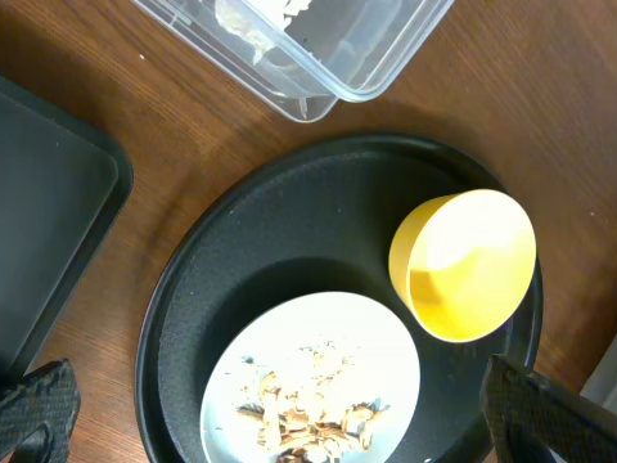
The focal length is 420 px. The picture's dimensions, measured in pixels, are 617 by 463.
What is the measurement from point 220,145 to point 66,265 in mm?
130

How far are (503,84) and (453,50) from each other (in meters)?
0.06

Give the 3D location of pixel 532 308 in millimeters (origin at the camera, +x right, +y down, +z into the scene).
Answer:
(213, 73, 408)

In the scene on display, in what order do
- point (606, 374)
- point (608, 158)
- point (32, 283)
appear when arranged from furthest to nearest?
point (606, 374) > point (608, 158) > point (32, 283)

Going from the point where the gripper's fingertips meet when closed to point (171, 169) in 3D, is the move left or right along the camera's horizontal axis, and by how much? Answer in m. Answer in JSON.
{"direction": "left", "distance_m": 0.087}

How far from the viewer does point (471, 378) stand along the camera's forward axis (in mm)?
413

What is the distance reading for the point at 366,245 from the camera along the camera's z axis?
0.34 m

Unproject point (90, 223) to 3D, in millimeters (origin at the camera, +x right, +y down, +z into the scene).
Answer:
(-143, -5, 265)

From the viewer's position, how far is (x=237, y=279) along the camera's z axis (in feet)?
1.01

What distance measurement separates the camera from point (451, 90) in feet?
1.15

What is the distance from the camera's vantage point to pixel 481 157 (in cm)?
37.5

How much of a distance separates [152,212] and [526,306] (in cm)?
35.0

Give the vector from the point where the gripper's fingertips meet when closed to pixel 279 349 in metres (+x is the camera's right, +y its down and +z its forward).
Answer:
(-0.016, 0.058, 0.229)

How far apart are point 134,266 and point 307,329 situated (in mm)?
139

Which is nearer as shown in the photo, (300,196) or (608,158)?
(300,196)

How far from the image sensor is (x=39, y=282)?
26.0cm

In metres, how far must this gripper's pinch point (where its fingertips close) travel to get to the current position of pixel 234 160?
0.22

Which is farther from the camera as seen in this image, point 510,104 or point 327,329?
point 510,104

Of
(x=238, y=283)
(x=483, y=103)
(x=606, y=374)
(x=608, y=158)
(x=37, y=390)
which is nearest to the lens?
(x=37, y=390)

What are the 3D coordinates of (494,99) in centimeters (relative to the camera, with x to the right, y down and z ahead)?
(16.0, -11.4, 36.9)

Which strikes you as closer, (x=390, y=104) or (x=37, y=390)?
(x=37, y=390)

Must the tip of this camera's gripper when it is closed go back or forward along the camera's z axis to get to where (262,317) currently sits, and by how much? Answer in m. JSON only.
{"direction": "forward", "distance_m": 0.212}

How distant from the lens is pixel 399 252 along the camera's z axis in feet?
1.10

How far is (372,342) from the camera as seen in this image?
352mm

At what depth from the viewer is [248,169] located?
0.30 meters

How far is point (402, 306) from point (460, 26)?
0.24 meters

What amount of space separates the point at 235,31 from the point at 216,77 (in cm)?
3.2
